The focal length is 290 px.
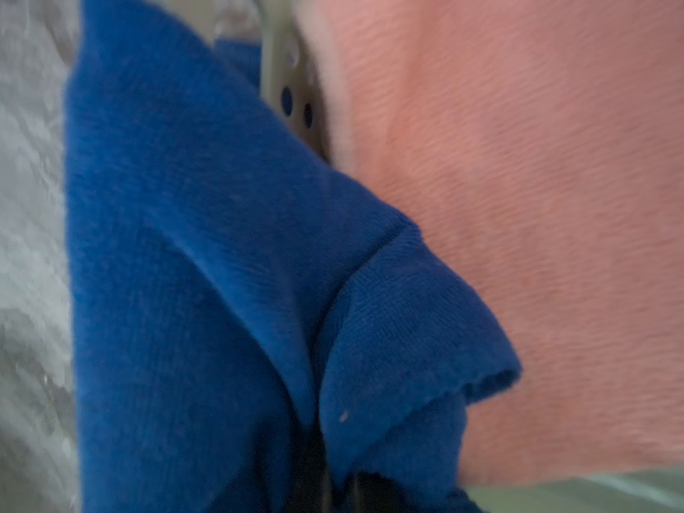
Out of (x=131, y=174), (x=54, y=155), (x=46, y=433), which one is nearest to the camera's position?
(x=131, y=174)

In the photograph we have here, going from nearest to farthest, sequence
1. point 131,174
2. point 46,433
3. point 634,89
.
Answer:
1. point 131,174
2. point 634,89
3. point 46,433

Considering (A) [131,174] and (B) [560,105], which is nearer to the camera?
(A) [131,174]

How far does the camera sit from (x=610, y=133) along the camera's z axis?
95 millimetres

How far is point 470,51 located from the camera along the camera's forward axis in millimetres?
100

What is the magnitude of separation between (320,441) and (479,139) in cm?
10.5

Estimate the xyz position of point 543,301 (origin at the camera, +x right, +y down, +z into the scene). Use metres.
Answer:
(0.074, 0.015, 0.106)

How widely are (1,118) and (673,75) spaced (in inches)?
13.94

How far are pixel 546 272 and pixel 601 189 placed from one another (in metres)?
0.031

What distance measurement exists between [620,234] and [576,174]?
0.078 feet

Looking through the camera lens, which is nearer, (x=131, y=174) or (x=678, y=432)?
(x=131, y=174)

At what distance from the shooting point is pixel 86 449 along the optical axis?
69 millimetres

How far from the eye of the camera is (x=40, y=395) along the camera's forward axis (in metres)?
0.224

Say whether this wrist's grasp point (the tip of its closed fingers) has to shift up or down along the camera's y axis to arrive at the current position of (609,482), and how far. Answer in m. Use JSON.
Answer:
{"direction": "down", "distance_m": 0.032}

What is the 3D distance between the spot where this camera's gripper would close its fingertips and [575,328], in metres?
0.091

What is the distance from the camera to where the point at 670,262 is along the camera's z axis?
95 mm

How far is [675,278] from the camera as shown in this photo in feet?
0.311

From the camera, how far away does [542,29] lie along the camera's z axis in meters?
0.095

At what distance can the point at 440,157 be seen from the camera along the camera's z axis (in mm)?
108

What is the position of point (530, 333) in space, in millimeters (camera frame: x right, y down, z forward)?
(71, 27, 109)

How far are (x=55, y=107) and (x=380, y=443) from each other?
0.826 ft

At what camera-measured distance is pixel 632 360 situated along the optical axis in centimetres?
10.1

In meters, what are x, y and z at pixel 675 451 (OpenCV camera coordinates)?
(0.115, 0.063, 0.101)

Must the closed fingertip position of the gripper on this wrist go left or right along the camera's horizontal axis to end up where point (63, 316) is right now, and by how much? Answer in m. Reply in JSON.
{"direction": "left", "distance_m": 0.195}

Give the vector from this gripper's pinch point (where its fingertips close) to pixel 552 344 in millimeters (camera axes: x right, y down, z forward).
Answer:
(80, -18, 13)

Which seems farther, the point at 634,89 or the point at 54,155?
the point at 54,155

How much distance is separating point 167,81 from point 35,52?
0.206 meters
